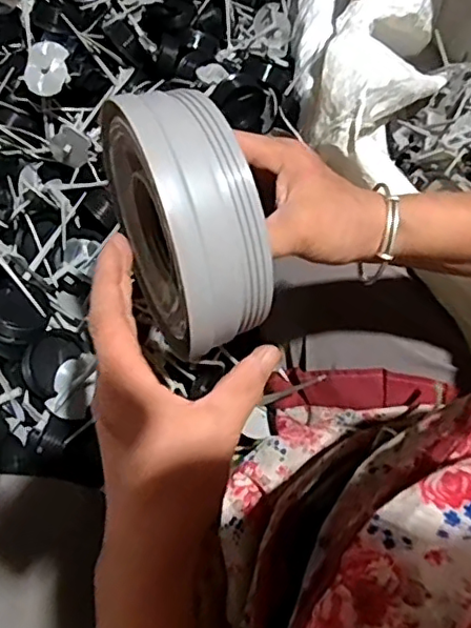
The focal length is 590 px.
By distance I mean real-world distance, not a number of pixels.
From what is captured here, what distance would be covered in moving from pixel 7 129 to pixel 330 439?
48.2 centimetres

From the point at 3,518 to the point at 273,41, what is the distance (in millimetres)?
720

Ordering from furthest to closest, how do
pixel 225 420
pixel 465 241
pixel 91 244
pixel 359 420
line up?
1. pixel 91 244
2. pixel 359 420
3. pixel 465 241
4. pixel 225 420

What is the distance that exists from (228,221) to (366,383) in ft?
0.936

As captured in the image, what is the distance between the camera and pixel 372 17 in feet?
2.213

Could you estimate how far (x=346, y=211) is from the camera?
0.344 meters

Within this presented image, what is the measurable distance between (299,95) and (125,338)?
1.937 ft

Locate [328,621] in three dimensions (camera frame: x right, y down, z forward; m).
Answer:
(0.037, 0.125, 0.274)

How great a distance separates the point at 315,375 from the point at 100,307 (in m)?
0.295

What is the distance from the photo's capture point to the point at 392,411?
516 millimetres

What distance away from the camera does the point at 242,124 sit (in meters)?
0.756

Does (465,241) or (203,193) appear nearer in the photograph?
(203,193)

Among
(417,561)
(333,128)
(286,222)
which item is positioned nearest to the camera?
(417,561)

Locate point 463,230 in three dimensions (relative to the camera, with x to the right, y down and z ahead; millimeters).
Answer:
(134, -51, 367)

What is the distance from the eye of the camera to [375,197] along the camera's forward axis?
359 millimetres

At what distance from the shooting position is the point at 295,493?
18.29 inches

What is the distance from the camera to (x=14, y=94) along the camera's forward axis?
665mm

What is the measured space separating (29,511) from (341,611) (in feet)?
0.992

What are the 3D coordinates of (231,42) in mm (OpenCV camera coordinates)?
(-4, -425, 882)

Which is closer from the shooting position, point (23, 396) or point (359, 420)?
point (359, 420)

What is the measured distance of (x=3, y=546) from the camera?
0.451 m

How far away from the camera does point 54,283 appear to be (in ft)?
2.080

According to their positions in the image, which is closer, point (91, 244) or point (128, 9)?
point (91, 244)
